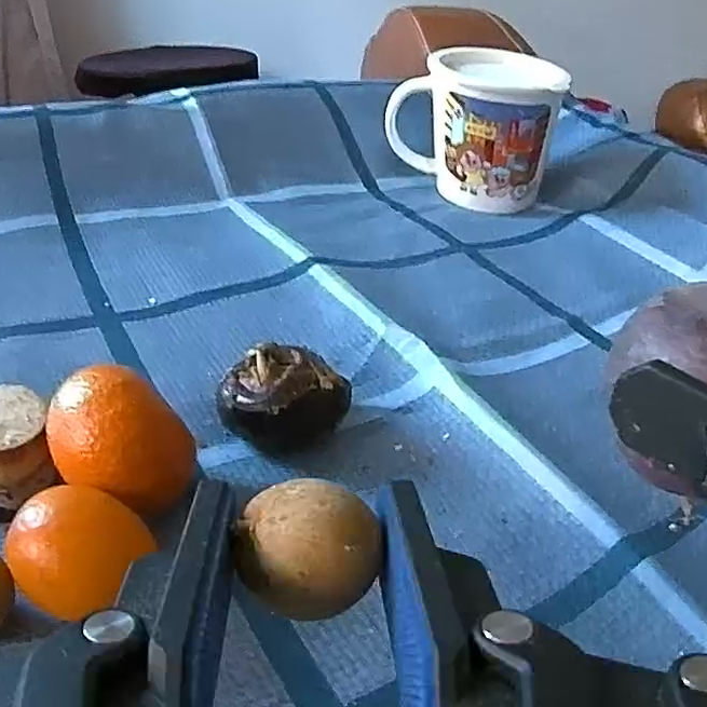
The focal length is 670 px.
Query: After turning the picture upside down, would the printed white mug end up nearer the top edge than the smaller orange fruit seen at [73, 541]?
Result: no
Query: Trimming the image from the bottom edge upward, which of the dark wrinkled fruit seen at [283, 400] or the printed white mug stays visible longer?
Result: the printed white mug
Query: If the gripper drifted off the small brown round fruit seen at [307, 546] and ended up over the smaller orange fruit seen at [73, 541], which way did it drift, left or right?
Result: left
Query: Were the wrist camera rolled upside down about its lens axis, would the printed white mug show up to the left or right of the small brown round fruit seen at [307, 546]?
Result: left
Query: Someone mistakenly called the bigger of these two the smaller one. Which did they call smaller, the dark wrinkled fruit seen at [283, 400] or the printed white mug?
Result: the printed white mug
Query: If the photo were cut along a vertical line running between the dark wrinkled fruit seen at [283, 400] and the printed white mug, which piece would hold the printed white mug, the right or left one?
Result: right
